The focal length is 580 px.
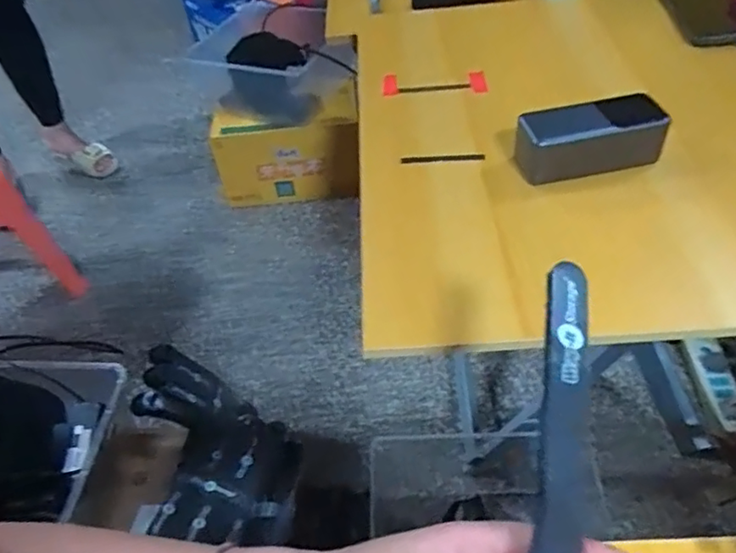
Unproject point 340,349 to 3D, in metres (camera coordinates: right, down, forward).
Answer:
(-0.053, 0.141, 1.126)

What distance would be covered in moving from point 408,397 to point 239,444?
1.163 ft

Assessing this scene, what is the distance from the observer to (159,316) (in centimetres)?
129.1

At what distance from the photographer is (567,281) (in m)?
0.300

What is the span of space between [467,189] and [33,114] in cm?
195.0

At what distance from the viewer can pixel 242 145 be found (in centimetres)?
135.2

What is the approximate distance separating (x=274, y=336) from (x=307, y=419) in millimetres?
213

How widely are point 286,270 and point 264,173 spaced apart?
0.898ft

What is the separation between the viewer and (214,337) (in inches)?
47.55

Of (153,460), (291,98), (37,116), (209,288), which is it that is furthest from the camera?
(37,116)

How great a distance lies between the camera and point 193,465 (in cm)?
77.3

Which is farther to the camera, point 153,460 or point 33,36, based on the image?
point 33,36

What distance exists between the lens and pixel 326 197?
153.6 centimetres

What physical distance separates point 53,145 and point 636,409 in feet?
6.625

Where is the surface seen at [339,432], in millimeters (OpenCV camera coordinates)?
(-49, 270, 1009)

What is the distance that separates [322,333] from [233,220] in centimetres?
48.3

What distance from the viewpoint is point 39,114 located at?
6.549 ft

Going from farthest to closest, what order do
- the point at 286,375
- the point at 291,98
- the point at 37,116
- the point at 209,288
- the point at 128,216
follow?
the point at 37,116 → the point at 128,216 → the point at 291,98 → the point at 209,288 → the point at 286,375

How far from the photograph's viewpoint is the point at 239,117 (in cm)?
147.1

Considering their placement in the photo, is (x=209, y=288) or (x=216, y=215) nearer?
(x=209, y=288)

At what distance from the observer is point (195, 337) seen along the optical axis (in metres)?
1.223

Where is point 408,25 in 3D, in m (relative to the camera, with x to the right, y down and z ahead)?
(0.067, -0.420, 0.976)
